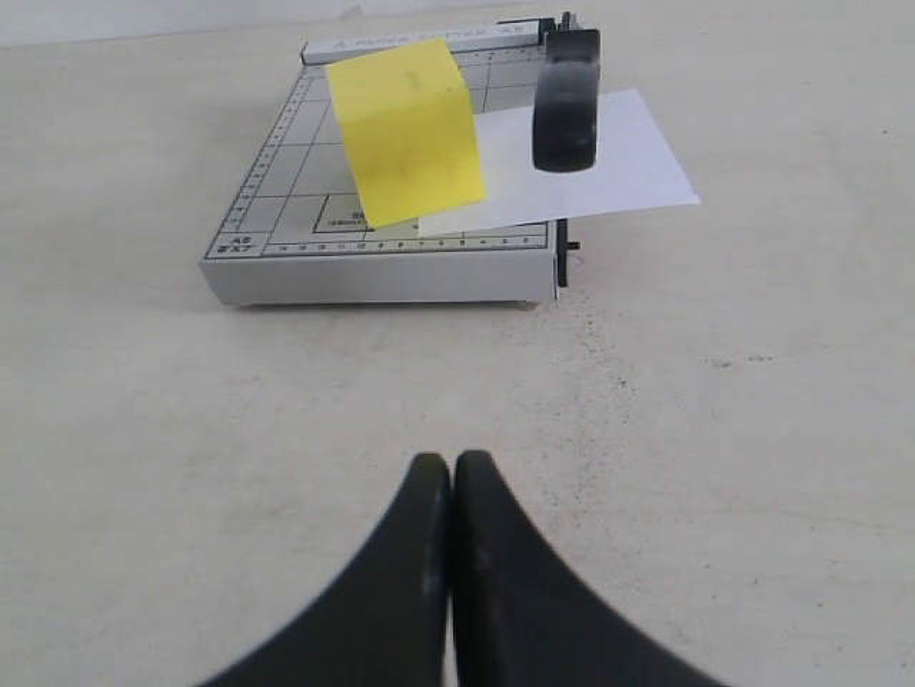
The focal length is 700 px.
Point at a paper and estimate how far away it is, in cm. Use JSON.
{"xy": [402, 99], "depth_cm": 31.3}
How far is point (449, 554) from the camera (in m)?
0.099
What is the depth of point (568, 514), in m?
0.271
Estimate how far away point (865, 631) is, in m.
0.228
